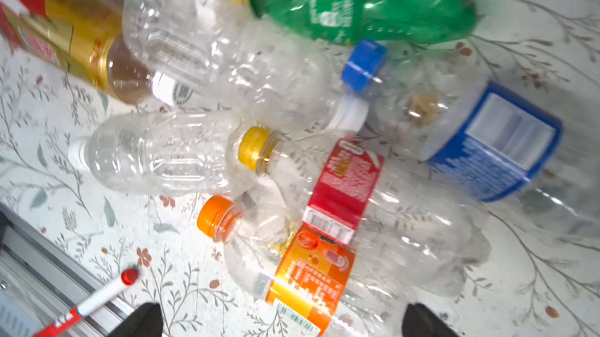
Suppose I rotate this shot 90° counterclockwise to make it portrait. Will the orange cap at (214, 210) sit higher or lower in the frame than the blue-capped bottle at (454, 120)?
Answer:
Lower
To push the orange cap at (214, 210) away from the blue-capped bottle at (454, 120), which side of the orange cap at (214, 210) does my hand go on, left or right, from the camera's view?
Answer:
Right
